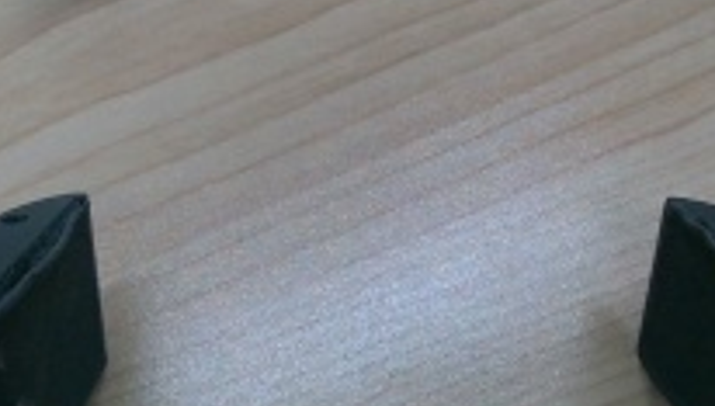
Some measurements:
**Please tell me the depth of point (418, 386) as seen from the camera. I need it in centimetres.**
10.3

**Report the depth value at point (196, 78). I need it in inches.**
4.9

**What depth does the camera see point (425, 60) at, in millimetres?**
129

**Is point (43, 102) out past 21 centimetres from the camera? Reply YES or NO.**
NO

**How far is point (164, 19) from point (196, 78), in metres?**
0.014

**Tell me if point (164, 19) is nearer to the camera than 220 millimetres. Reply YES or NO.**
YES

